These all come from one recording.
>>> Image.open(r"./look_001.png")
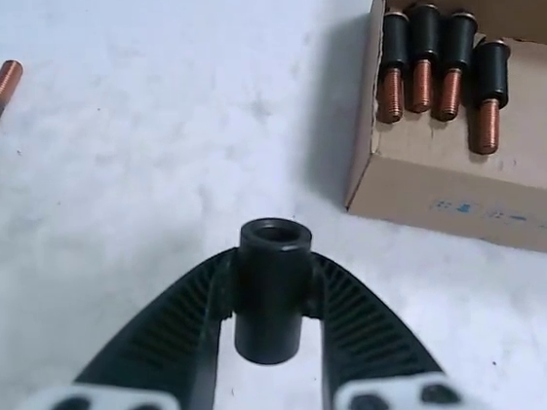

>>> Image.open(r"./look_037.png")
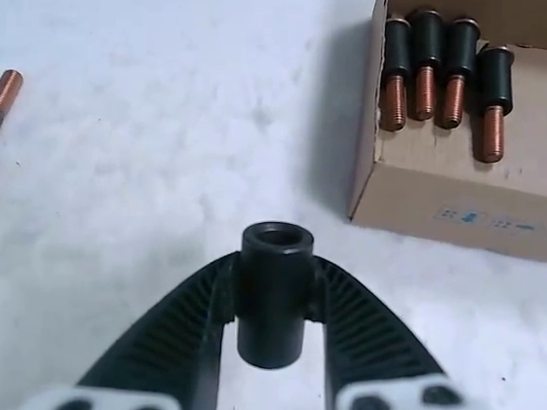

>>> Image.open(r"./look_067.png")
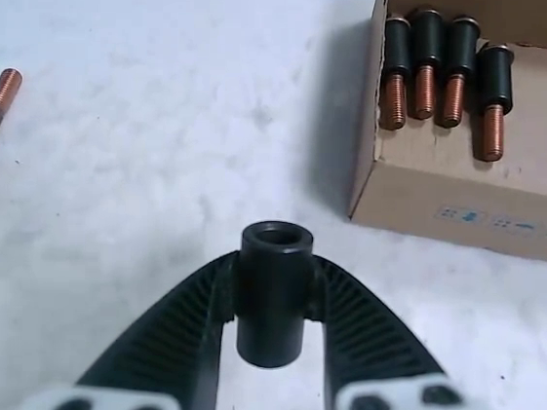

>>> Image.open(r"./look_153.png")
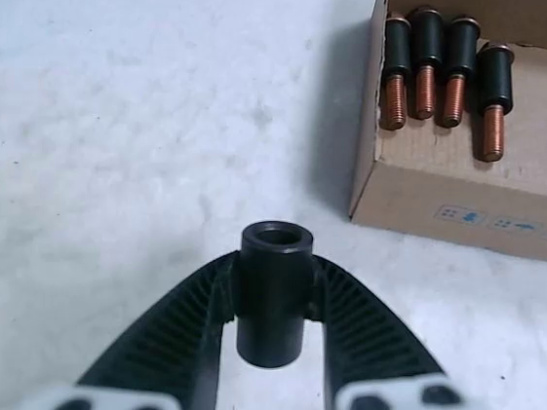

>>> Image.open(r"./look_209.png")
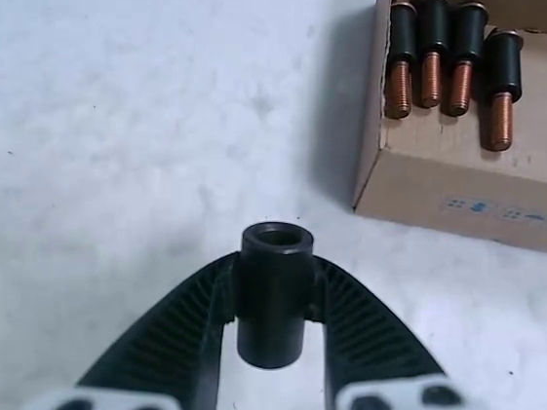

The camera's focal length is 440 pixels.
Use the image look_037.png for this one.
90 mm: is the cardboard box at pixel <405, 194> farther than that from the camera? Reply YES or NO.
YES
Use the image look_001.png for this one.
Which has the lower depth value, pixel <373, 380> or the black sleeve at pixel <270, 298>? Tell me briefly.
Pixel <373, 380> is nearer the lens.
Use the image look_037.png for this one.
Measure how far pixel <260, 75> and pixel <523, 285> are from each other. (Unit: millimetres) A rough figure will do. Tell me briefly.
Roughly 174 mm in a straight line.
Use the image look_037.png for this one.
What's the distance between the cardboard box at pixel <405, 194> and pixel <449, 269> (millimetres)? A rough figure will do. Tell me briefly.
I'd say 49 mm.
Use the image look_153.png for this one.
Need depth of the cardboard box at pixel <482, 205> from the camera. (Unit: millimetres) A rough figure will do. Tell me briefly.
I'd say 165 mm.
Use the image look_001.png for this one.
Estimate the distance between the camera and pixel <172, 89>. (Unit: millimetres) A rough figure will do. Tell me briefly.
Estimated at 249 mm.
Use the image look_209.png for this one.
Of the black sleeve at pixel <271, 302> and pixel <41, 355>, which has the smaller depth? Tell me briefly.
The closer one is the black sleeve at pixel <271, 302>.
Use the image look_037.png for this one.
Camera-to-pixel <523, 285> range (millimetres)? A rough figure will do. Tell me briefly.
Estimated at 191 mm.
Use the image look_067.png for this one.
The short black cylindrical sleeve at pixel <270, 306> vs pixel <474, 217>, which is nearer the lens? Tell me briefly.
The short black cylindrical sleeve at pixel <270, 306> sits closer.
